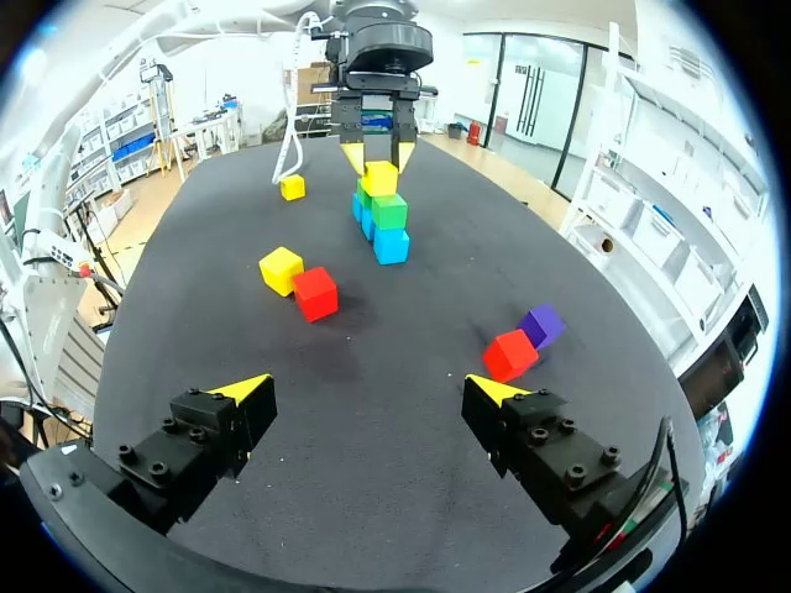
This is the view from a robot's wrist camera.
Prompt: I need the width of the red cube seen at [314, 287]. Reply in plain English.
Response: I'd estimate 3.4 cm.

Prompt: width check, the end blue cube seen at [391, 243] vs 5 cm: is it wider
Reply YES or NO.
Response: NO

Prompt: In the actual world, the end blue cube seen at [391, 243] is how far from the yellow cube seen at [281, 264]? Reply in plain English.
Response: Best guess: 11.1 cm.

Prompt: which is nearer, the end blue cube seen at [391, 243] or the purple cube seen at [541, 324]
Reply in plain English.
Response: That's the purple cube.

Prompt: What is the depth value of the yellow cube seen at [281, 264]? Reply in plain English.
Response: About 22.3 cm from the camera.

